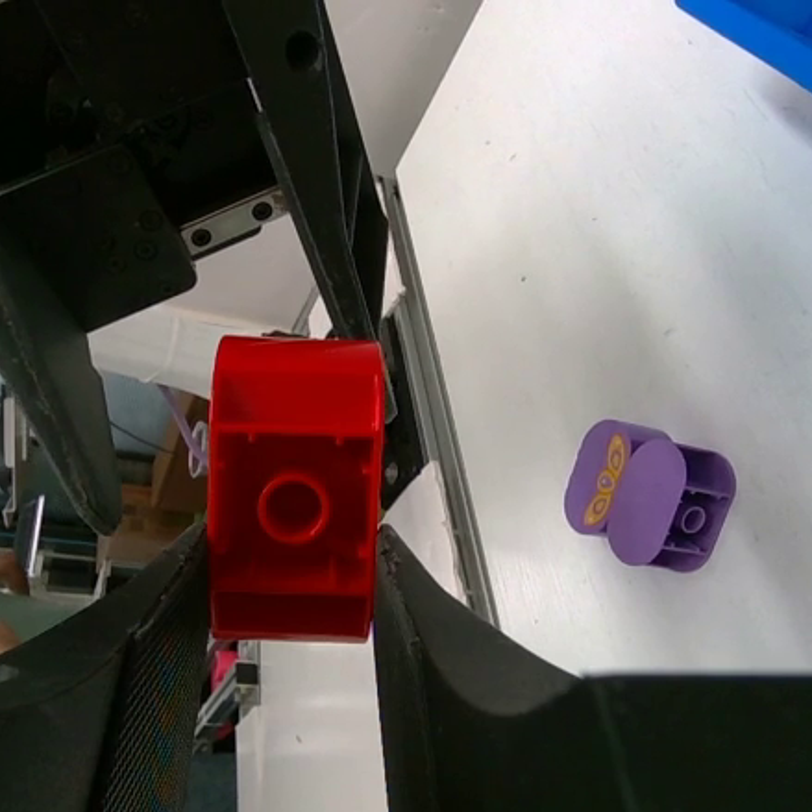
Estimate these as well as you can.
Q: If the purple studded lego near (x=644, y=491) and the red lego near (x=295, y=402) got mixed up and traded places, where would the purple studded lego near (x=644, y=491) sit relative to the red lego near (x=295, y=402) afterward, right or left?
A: Left
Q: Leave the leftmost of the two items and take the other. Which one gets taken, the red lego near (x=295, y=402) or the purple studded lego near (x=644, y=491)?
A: The purple studded lego
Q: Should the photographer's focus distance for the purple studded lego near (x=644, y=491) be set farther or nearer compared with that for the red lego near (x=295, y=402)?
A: Farther
